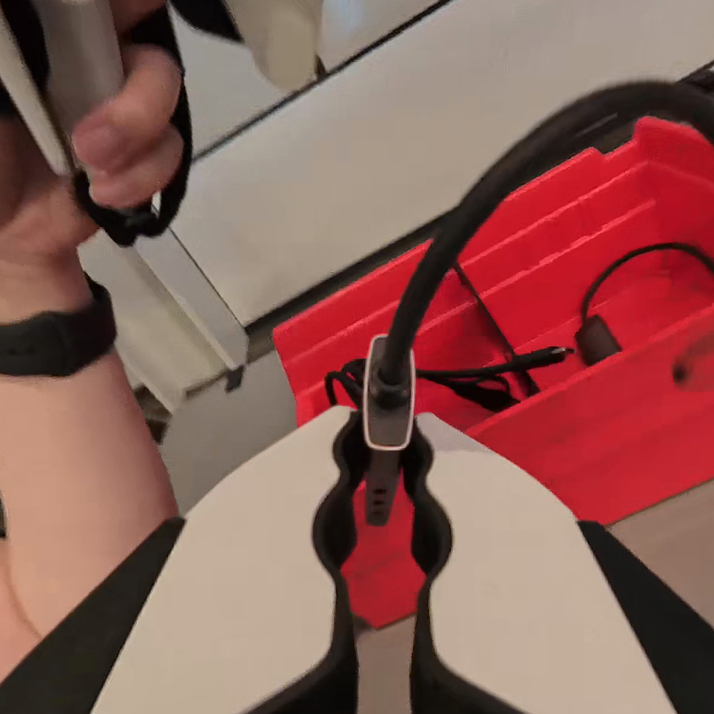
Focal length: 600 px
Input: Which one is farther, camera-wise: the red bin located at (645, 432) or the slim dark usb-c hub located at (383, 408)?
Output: The red bin
